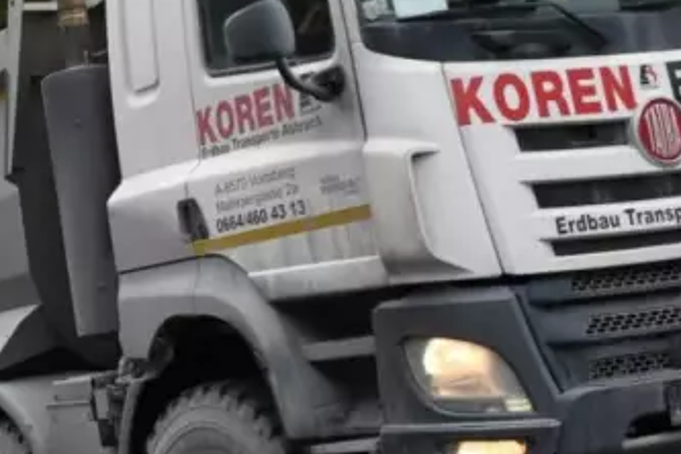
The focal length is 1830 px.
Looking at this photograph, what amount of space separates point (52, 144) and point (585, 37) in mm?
2393

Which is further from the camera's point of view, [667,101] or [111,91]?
[111,91]

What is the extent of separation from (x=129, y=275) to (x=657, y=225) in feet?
6.84

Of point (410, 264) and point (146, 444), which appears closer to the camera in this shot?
point (410, 264)

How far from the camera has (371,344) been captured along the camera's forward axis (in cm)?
581

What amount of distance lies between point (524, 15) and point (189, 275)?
5.05 feet

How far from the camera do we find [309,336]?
240 inches

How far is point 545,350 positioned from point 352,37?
116cm

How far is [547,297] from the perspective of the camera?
5.72m

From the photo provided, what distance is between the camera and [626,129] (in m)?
5.86

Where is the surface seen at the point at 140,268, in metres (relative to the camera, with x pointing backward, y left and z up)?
(-6.86, 0.75, -0.16)

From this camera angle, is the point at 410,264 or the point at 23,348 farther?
the point at 23,348

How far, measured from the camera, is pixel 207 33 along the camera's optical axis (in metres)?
6.54

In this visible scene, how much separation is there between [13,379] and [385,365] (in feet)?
8.21

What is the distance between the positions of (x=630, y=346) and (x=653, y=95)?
31.5 inches

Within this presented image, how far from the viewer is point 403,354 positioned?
5.68m

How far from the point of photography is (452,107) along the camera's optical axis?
569cm

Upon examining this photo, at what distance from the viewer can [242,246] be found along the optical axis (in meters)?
6.32

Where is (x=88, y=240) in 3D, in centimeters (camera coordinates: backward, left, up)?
(-725, 100, -5)

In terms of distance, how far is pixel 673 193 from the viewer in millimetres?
5920

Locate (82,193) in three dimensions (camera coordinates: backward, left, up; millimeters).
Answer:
(-7227, 1023, 135)
